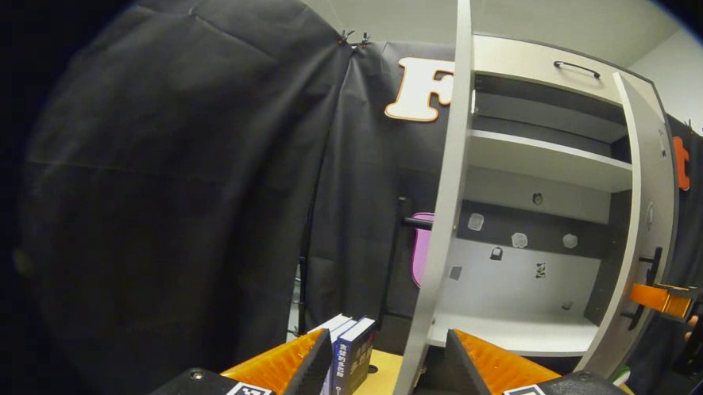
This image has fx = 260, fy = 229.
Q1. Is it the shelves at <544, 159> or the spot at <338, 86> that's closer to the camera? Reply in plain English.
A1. The nearer one is the shelves at <544, 159>.

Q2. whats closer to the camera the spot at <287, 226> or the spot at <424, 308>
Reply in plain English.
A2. The spot at <424, 308> is closer.

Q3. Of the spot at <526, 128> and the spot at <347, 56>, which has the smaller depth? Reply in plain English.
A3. The spot at <526, 128> is the nearer one.

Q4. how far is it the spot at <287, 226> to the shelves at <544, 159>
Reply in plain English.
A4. Just about 73.7 centimeters.

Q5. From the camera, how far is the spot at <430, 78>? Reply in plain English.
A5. Around 76.3 centimeters.

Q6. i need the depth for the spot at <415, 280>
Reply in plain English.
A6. Approximately 73.8 centimeters.

